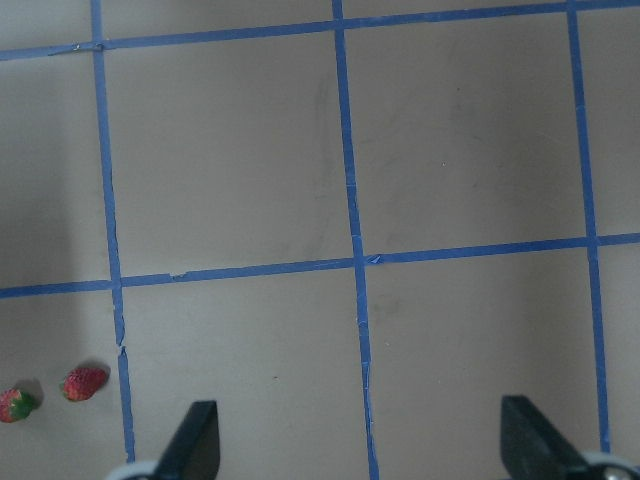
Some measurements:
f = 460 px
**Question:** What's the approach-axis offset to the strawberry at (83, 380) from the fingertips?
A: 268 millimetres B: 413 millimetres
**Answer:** A

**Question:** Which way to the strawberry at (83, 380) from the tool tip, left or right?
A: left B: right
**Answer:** A

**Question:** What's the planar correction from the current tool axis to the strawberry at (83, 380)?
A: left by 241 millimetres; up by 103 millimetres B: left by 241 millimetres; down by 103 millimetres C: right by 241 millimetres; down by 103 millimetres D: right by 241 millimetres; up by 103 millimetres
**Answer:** B

